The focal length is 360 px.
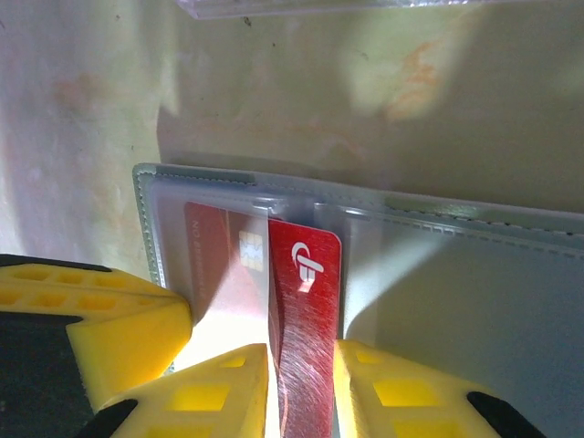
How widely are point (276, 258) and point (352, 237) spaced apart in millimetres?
22

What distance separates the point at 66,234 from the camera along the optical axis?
0.222 metres

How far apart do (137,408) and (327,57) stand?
82mm

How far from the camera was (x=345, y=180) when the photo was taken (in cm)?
8.9

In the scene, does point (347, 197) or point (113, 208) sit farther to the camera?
point (113, 208)

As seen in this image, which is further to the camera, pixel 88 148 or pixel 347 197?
pixel 88 148

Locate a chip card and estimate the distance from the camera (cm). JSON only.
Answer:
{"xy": [219, 260], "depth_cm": 11.0}

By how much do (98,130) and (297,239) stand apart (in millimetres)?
124

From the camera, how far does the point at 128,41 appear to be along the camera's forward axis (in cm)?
12.9

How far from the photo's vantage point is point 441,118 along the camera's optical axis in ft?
0.234

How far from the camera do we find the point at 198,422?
0.191 feet

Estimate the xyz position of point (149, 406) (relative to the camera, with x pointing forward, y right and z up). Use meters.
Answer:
(0.062, -0.025, -0.033)

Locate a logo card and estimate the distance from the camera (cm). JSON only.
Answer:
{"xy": [306, 292], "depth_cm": 9.3}

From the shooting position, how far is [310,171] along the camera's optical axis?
94mm

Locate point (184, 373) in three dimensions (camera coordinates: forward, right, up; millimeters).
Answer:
(74, -23, -32)

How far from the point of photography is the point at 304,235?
0.088m

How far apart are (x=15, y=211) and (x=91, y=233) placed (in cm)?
14.1

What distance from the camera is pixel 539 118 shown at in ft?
0.202

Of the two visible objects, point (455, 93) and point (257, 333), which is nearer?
point (455, 93)
